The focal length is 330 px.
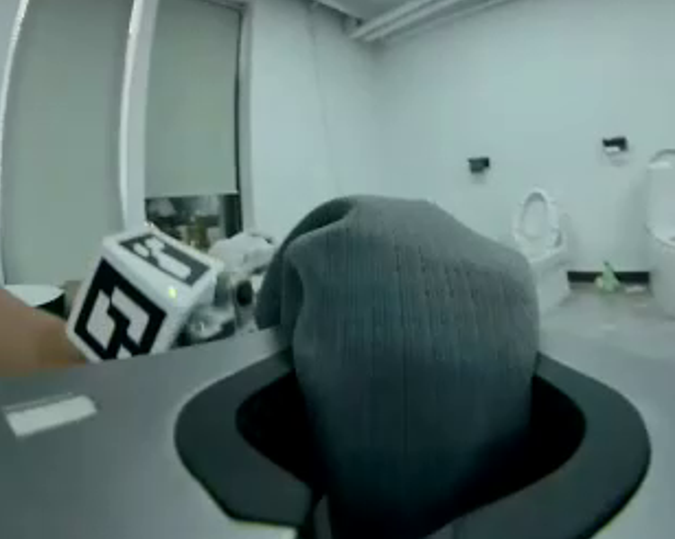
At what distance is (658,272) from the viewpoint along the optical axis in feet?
4.512

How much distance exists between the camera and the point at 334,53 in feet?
8.729

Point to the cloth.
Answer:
(408, 351)

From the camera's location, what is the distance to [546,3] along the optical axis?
1605 mm

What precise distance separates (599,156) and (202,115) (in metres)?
2.936

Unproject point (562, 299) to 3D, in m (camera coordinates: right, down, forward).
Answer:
(1.432, 0.284, 1.925)

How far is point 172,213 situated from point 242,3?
5.725 feet

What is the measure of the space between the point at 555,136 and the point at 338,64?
6.803ft

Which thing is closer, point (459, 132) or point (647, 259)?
point (647, 259)

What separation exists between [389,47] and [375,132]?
94.8 cm

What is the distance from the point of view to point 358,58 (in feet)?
9.233

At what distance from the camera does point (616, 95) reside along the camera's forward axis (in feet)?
4.917

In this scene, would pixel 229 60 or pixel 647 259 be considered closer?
pixel 647 259

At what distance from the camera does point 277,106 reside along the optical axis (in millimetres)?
2469

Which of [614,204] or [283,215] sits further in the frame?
[283,215]

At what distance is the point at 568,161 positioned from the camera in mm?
1923

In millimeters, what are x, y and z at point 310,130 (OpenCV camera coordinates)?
(-269, -1149, 2674)

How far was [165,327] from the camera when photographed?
0.165 m
